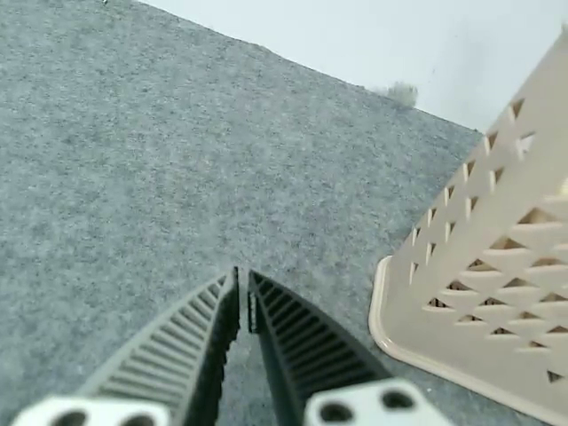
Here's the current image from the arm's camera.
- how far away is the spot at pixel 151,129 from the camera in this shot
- Approx. 0.293 m.
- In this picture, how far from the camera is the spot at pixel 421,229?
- Approx. 0.221 m.
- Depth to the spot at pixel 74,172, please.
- Approx. 0.251 m.
